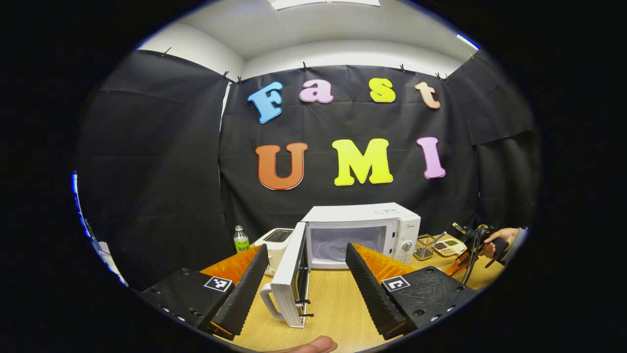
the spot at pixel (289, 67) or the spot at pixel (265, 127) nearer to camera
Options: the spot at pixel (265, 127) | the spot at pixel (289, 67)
the spot at pixel (265, 127)
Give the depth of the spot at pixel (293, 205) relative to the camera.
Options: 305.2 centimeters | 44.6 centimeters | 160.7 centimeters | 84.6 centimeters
84.6 centimeters
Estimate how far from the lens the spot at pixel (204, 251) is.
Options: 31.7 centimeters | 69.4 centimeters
69.4 centimeters
